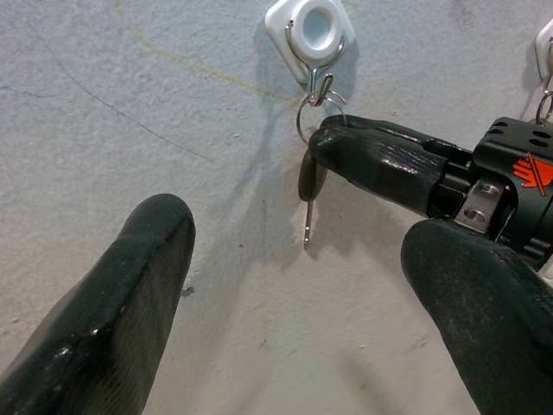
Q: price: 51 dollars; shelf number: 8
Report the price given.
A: The price given is 51 dollars.
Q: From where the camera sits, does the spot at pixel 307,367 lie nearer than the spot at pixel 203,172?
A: Nope
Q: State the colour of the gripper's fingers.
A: The gripper's fingers are black.
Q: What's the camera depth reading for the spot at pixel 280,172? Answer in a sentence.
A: The spot at pixel 280,172 lies at roughly 210 mm from the camera.
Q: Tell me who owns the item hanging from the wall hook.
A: Can't tell from the photo.
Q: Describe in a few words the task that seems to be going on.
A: Grasping a key hanging from a hook.
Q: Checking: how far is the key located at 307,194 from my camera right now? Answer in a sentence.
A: The key located at 307,194 sits 210 mm from the camera.
